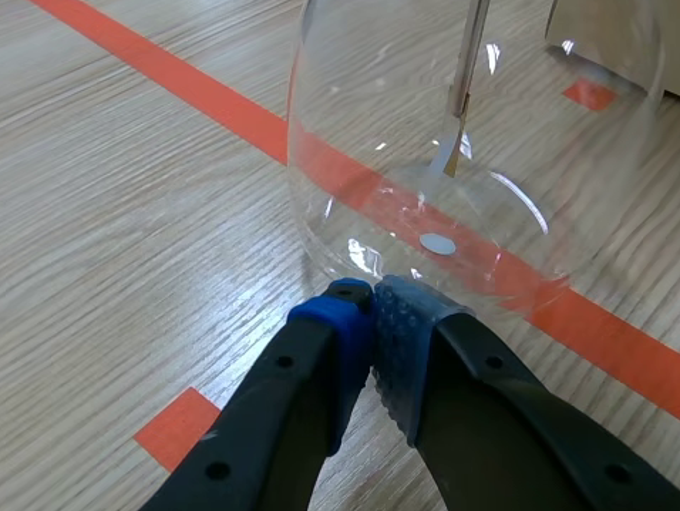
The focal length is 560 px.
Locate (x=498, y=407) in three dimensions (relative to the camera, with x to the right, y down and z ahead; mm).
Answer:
(22, 21, 78)

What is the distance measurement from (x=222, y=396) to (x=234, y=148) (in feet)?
0.35

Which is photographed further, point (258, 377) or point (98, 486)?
point (98, 486)

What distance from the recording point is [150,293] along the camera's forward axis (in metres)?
0.17

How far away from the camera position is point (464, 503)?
3.53 inches

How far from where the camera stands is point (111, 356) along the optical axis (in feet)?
0.52

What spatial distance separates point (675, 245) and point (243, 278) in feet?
0.46

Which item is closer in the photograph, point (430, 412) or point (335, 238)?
point (430, 412)

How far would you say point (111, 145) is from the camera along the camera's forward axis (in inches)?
8.81

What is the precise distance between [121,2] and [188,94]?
0.11m

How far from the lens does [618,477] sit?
6.5cm

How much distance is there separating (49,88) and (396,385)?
225 millimetres

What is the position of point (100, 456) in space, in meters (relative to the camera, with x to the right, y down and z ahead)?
(-0.061, 0.051, 0.138)

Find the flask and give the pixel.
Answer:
(482, 98)

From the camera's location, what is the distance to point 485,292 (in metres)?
0.17

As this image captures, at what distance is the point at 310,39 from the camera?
13.7cm

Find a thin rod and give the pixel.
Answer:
[480,26]

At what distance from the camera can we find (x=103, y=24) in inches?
11.52

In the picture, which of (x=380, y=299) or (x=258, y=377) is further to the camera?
(x=380, y=299)
